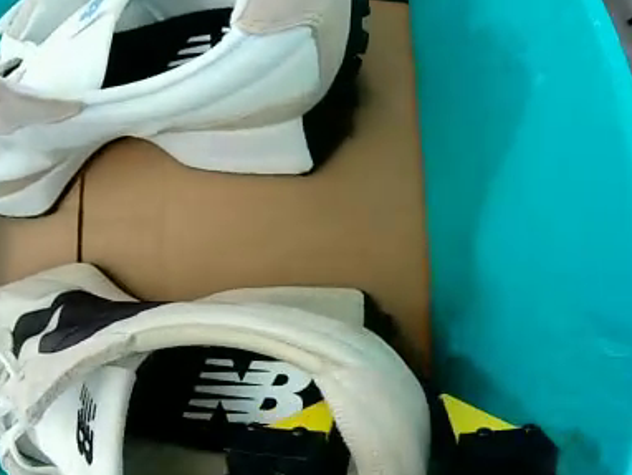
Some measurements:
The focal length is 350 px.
Q1. Depth estimate for the teal cardboard shoebox @ [535, 192], please.
A) 0.140 m B) 0.088 m
A1. B

Q2. Quick sanity check: point [262, 138] more than 0.09 m out from the camera?
A) No B) Yes
A2. B

Q3. Camera-to-point [541, 353] range?
A) 0.027 m B) 0.048 m C) 0.084 m D) 0.146 m
A3. C

Q4. Who's farther from the camera here, point [515, 333] or point [533, 19]?
A) point [515, 333] B) point [533, 19]
A4. A

Q5. How far off is point [331, 9] from whoever took this picture?
A) 0.094 m B) 0.055 m
A5. A

Q6. What's the camera depth reading for point [536, 108]?
A) 0.182 m B) 0.038 m C) 0.083 m
A6. C

Q7. I'd like the distance from the camera to point [422, 171].
A) 1.051 m B) 0.588 m C) 0.329 m D) 0.184 m
A7. D

Q8. In the actual world, the teal cardboard shoebox @ [535, 192] is how far from point [331, 9]?
A) 0.086 m B) 0.184 m C) 0.059 m D) 0.126 m
A8. A

